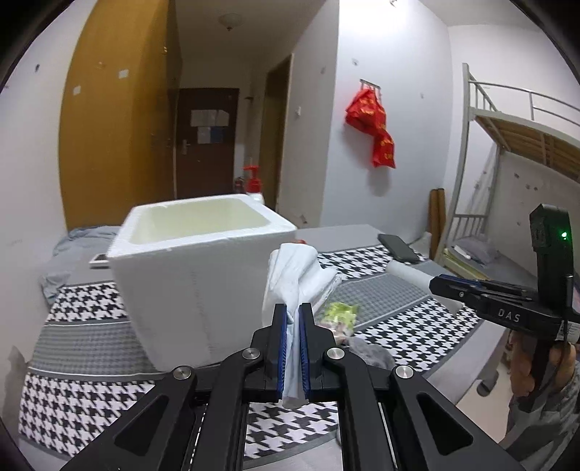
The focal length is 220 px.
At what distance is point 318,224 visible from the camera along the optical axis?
1633mm

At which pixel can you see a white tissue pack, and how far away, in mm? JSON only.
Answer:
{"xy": [294, 275], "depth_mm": 143}

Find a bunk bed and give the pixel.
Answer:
(524, 136)

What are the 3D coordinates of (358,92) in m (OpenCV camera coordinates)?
(0.477, -1.138, 1.234)

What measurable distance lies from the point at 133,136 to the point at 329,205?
56.57 inches

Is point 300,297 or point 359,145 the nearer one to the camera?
point 300,297

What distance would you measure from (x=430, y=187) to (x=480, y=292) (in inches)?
91.77

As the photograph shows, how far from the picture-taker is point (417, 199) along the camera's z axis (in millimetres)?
1934

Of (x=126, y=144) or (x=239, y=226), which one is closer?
(x=239, y=226)

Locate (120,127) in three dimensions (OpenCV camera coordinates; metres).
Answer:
(-1.008, -0.740, 0.871)

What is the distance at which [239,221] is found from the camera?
313 millimetres

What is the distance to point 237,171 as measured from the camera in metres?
3.696

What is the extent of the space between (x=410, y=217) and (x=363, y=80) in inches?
54.12

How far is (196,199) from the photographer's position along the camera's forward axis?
0.305 m

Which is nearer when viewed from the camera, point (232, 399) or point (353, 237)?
point (232, 399)

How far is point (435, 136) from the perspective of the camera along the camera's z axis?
5.508 ft

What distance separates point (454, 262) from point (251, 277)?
5.095 feet

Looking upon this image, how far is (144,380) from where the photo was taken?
19.3 cm

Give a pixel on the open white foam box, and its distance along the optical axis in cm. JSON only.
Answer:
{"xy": [196, 261], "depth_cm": 17.5}

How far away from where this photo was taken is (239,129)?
10.989 feet

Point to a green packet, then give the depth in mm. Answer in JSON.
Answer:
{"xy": [341, 313], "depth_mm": 306}
